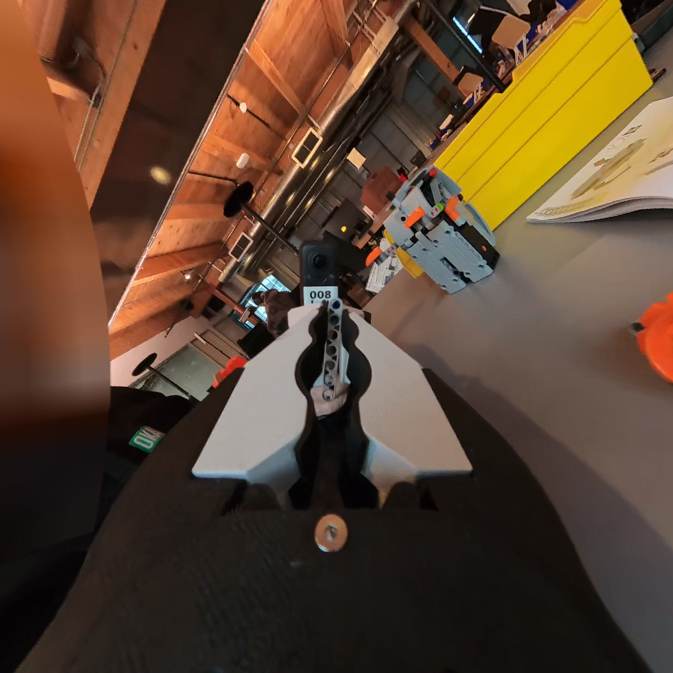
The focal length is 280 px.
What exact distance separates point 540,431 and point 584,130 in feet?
1.140

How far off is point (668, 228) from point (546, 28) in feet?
11.458

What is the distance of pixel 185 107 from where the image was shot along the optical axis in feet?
7.850

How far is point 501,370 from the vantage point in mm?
183

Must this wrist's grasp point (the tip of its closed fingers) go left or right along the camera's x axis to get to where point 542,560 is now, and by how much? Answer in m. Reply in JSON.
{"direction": "right", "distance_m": 0.038}

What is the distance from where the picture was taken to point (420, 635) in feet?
0.130

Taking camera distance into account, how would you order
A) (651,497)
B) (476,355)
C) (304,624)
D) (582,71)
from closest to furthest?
(304,624), (651,497), (476,355), (582,71)

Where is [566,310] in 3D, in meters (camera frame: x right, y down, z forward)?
(0.142, -0.016, 0.174)

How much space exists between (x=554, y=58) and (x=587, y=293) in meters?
0.267

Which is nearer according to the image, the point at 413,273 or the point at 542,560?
the point at 542,560

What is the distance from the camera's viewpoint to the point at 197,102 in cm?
237.1

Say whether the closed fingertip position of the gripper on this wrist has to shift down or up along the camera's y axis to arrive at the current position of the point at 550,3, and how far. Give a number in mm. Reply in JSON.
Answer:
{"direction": "up", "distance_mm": 3382}

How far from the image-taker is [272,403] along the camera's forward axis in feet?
0.268

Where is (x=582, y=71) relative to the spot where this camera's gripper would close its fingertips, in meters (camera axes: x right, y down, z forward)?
(0.240, -0.244, 0.121)

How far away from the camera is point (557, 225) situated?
0.246 m

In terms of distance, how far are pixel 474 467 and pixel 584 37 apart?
416mm

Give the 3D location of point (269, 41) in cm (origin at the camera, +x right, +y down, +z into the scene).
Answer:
(-94.6, -416.3, 398.0)

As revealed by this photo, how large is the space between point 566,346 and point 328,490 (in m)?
0.181

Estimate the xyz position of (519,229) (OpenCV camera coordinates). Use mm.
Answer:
(194, -114, 300)

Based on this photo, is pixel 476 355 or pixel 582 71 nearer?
pixel 476 355

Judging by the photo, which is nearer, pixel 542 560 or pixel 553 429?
pixel 542 560

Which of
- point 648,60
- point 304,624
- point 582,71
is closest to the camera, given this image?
point 304,624

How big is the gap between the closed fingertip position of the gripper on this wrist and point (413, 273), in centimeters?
26.6

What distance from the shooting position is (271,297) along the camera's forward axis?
2348 mm

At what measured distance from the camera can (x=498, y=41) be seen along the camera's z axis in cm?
255.6

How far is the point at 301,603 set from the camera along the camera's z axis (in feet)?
0.139

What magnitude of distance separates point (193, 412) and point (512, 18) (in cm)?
376.0
